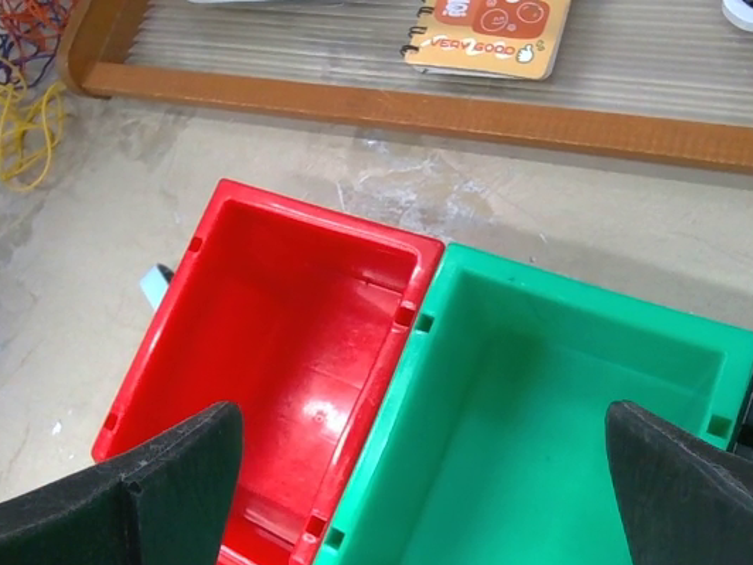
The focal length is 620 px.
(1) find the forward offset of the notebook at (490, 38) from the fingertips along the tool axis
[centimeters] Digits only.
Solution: 25.0
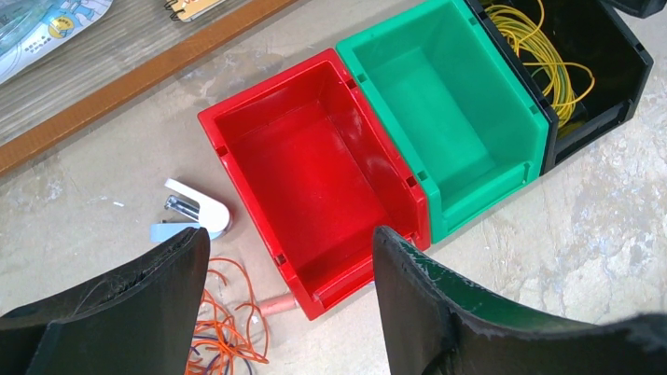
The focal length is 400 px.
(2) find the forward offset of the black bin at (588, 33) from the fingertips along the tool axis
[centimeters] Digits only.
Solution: 26.1
